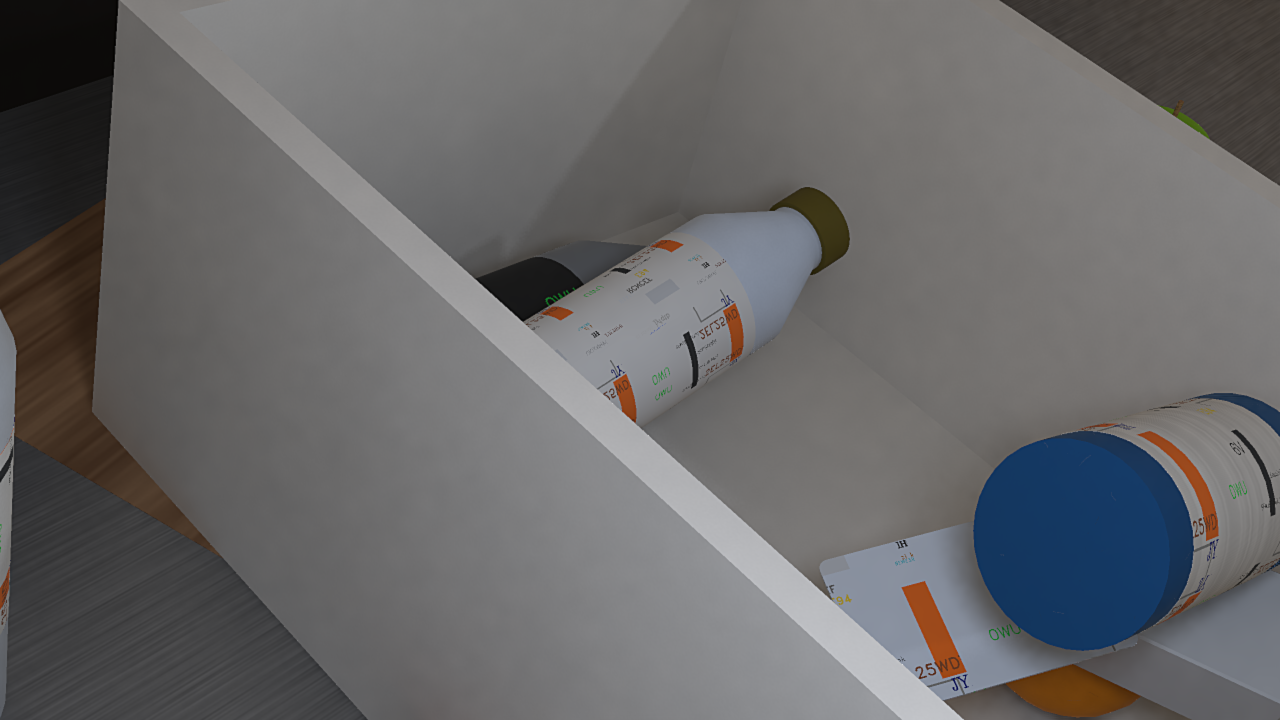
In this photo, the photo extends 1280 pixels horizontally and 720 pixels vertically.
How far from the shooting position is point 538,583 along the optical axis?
20.15 inches

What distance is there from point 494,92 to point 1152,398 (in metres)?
0.268

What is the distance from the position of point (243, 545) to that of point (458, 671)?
0.110m

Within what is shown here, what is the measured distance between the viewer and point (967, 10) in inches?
27.77

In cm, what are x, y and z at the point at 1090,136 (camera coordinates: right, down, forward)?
(16.2, -8.0, 68.4)

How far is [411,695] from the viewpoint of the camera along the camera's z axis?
1.903ft

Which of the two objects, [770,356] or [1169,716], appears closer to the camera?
[1169,716]

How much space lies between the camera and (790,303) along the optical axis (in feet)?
2.223

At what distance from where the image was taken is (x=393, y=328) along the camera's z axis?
1.715 ft

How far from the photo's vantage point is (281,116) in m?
0.547

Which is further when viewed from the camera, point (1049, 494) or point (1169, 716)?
point (1169, 716)

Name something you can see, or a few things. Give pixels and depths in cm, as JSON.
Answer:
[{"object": "bottle", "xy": [693, 302], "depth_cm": 64.8}]

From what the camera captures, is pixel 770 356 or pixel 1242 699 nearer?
pixel 1242 699

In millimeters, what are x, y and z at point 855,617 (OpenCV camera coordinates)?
(65, 78, 579)

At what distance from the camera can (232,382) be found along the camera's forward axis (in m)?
0.598

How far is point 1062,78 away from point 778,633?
1.029ft

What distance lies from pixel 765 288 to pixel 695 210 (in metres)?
0.187

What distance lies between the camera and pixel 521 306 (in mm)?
680
